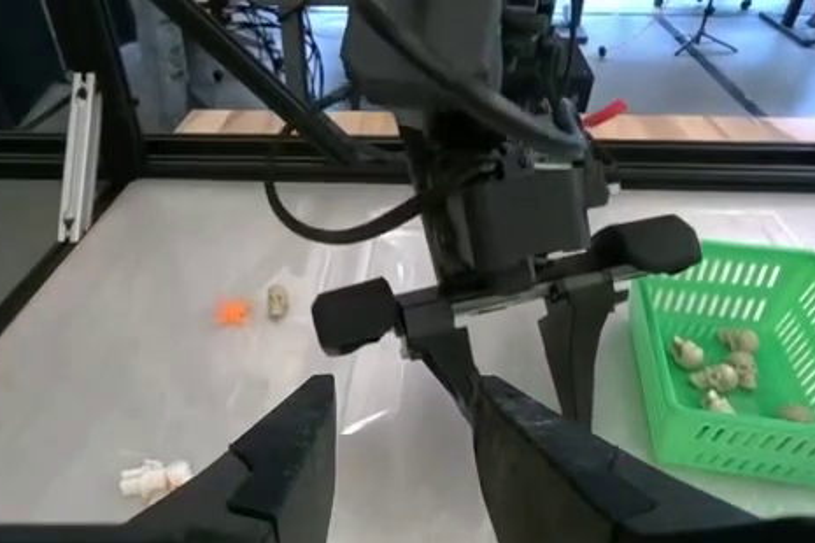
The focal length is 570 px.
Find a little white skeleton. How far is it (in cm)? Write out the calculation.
Location: (149, 480)
Endpoints: (123, 495), (184, 462)
Apparent size = √((184 − 123)² + (495 − 462)²) = 69 px
Real size ≈ 3.4 cm
Depth = focal length × real size / apparent size = 570 × 3.4 / 69 = 28.1 cm
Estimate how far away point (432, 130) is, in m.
0.25
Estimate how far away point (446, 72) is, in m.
0.20
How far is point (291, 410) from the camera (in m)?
0.09
